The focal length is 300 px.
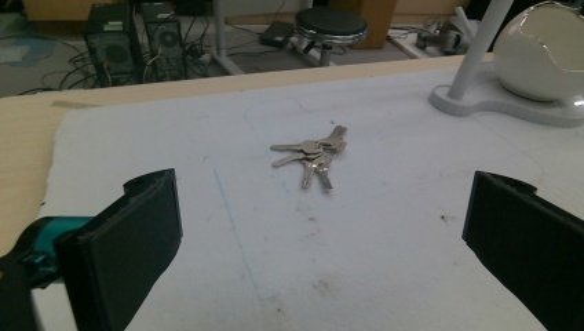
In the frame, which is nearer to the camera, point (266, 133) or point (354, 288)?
point (354, 288)

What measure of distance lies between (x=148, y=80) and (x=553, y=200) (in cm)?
160.5

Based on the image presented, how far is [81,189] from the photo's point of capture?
0.24 m

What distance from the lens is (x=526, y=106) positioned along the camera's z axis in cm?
39.6

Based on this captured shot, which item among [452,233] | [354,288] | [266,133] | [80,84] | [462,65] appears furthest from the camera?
[80,84]

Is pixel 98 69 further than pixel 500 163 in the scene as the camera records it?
Yes

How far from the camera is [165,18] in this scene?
1.40 meters

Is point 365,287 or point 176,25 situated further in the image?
point 176,25

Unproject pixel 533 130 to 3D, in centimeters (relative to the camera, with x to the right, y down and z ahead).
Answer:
(31.1, -4.5, 38.1)

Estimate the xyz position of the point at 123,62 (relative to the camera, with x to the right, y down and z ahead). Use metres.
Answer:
(-0.736, -0.447, 1.294)

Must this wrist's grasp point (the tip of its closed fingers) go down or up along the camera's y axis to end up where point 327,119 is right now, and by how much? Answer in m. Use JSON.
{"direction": "up", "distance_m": 0.062}

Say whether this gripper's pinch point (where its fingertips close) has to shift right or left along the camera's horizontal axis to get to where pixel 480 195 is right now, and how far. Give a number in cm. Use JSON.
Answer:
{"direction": "right", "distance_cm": 4.4}

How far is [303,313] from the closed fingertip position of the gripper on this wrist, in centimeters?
11.3

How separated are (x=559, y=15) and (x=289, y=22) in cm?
219.3

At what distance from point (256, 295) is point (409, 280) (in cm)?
10.8

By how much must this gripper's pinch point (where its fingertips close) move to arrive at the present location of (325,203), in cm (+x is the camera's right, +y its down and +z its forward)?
(1.9, 2.5, 14.2)

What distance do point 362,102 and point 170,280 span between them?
303mm

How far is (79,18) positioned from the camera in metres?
1.89

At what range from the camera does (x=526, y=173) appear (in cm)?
31.5

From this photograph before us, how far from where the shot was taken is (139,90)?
0.40m

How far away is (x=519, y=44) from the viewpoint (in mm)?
381

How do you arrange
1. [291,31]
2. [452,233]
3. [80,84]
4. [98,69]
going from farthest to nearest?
[291,31] > [80,84] > [98,69] > [452,233]

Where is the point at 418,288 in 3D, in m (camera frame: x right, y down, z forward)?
(0.088, 0.086, 0.207)

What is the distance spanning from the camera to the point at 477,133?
0.36m

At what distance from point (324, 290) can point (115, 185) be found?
18.8cm

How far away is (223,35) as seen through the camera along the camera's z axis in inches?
66.79

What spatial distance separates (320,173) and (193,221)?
4.71 inches
